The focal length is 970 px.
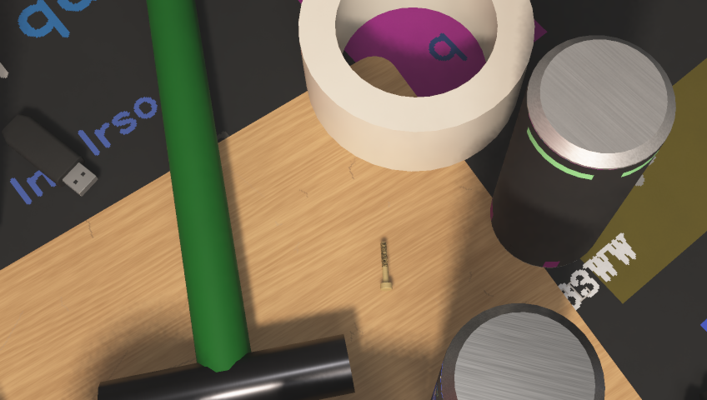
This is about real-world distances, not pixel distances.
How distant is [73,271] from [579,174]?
0.821 ft

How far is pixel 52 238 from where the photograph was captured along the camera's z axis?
47.5 cm

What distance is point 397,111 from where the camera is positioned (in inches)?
17.35

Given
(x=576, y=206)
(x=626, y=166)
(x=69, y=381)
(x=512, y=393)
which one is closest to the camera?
(x=512, y=393)

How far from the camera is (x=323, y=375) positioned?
16.68 inches

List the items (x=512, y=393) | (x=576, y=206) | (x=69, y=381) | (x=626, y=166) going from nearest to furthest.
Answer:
(x=512, y=393)
(x=626, y=166)
(x=576, y=206)
(x=69, y=381)

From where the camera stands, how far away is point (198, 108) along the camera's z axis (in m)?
0.47

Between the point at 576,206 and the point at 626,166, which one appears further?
the point at 576,206

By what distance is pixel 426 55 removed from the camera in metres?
0.50

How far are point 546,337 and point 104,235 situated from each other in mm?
244

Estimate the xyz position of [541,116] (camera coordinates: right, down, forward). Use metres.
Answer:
(0.067, -0.030, 0.345)

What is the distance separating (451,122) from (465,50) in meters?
0.08

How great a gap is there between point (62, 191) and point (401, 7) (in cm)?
19.8

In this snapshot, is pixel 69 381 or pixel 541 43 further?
pixel 541 43

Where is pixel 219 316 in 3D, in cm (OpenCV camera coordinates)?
(-6.0, 5.2, 43.4)

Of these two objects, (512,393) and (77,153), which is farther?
(77,153)

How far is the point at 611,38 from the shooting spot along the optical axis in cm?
35.6

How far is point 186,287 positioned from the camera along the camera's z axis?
45.0cm

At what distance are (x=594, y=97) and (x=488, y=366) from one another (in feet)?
0.34

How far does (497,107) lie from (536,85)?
0.315 ft

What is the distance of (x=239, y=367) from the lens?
1.397 feet

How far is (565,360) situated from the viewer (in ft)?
1.03

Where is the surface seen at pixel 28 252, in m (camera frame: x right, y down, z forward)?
(-0.158, 0.026, 0.473)
